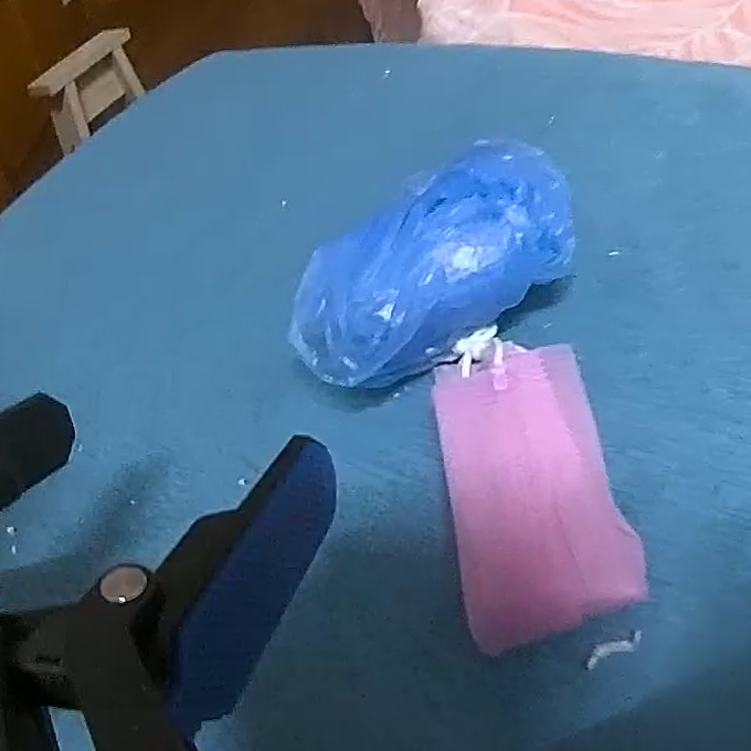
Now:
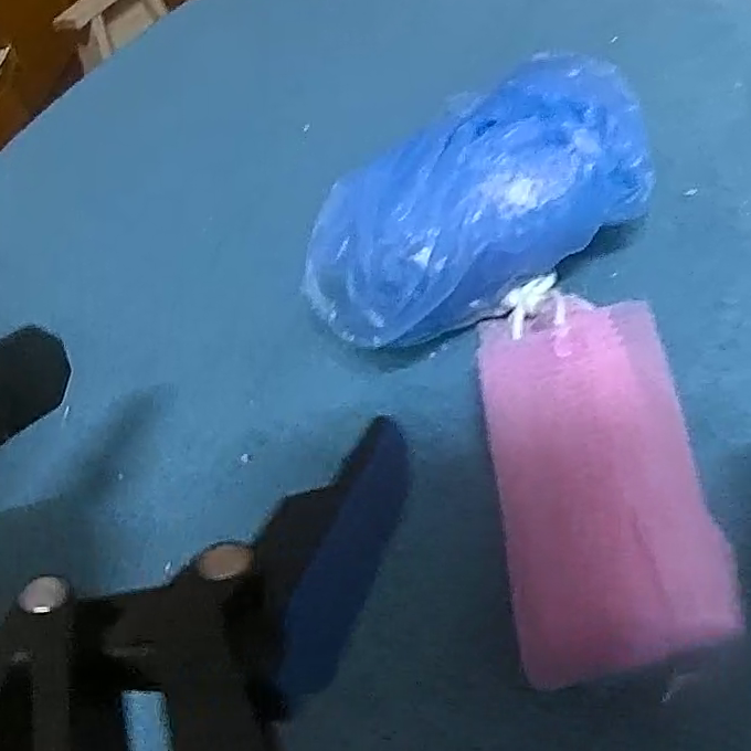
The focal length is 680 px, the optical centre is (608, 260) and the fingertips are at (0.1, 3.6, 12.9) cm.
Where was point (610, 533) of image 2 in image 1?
[536, 528]
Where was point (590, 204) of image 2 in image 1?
[521, 267]
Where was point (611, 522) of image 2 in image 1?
[537, 520]
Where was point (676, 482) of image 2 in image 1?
[590, 487]
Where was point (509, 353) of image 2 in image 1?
[457, 390]
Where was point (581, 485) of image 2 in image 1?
[513, 492]
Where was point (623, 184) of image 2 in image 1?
[549, 249]
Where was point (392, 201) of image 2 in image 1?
[361, 267]
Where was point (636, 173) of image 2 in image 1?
[559, 240]
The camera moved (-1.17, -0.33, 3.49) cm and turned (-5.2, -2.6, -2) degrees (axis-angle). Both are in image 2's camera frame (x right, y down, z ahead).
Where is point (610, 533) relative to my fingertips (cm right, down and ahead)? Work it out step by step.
Match in image 1: (536, 528)
Lens distortion: noticeable, but triangulation still works here
Corrected for the turn = (536, 528) rotated by (5.2, 2.6, 2) degrees = (561, 456)
Disparity in y = 456 − 533 = -77 px
Pixels from centre = 456 − 260 = 196 px
Depth = (focal length × move down − pixels from centre × move ahead) / disparity = (680 × (-0.33) − 196 × 3.49) / (-77) = (-224.4 − 684.04) / (-77) = -908.44 / (-77) = 11.8 cm
Right of the camera ≈ 0.0 cm
Down from the camera ≈ 5.0 cm
From the fingertips = (right, down, depth) − fingertips = (0.0, 5.0, 11.8) − (0.1, 3.6, 12.9) = (-0.1, 1.4, -1.1) cm
Between the fingers? maybe
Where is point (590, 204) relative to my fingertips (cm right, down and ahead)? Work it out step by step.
Match in image 1: (521, 267)
Lens distortion: small
Corrected for the turn = (521, 267) rotated by (5.2, 2.6, 2) degrees = (553, 203)
Disparity in x = 553 − 590 = -37 px
Pixels from centre = 553 − 608 = -55 px
Depth = (focal length × move right − pixels from centre × move ahead) / disparity = (680 × (-1.17) − (-55) × 3.49) / (-37) = (-795.6 − (-191.95)) / (-37) = -603.65 / (-37) = 16.3 cm
Right of the camera = (x − centre x) × depth / focal length = (590 − 608) × 16.3 / 680 = -0.4 cm
Down from the camera = (y − centre y) × depth / focal length = (204 − 260) × 16.3 / 680 = -1.3 cm
From the fingertips = (right, down, depth) − fingertips = (-0.4, -1.3, 16.3) − (0.1, 3.6, 12.9) = (-0.5, -4.9, 3.4) cm
Between the fingers? no
